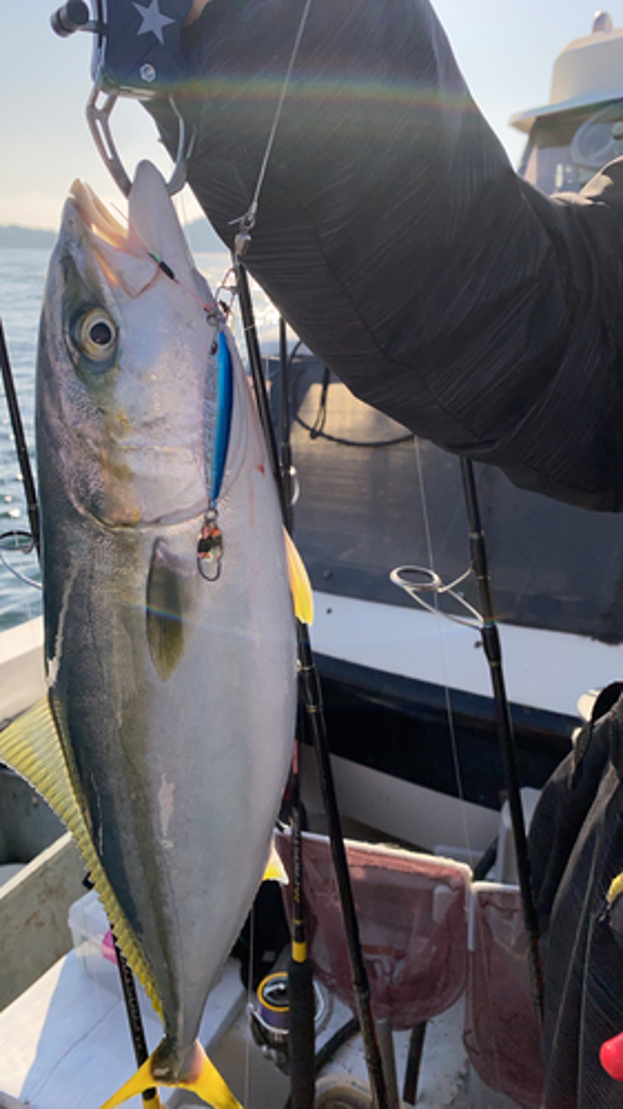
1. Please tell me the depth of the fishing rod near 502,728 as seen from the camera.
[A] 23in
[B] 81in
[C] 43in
C
